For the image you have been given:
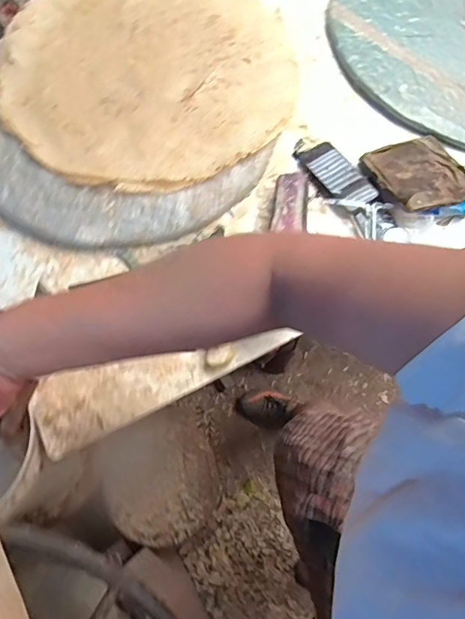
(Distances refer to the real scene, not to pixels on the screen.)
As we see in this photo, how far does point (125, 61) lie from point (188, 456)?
0.904 meters

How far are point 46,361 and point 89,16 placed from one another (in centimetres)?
92.5

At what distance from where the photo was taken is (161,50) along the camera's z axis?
37.00 inches

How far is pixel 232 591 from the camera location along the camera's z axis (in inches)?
48.44

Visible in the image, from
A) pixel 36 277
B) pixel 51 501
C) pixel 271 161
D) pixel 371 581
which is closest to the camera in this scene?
pixel 371 581

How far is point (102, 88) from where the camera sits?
879mm

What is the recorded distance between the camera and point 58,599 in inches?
26.41

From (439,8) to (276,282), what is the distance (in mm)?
1067

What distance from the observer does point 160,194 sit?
810 mm

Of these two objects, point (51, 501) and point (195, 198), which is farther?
point (51, 501)

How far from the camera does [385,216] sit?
2.644ft

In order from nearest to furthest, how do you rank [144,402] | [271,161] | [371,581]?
[371,581] < [144,402] < [271,161]

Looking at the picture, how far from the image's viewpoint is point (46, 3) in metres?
0.928

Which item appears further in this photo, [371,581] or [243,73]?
[243,73]

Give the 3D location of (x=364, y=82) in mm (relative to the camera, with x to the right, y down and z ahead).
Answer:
(276, -478, 902)

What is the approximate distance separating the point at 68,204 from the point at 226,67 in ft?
1.434

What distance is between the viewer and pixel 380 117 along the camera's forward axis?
2.988ft

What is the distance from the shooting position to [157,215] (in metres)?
0.805

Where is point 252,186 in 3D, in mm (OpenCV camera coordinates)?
(38, -235, 832)

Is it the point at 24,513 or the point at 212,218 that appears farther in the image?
the point at 24,513

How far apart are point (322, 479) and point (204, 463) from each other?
511 mm

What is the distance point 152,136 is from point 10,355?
0.653m

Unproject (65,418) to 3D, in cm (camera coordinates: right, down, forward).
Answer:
(-25.4, 16.5, 69.3)
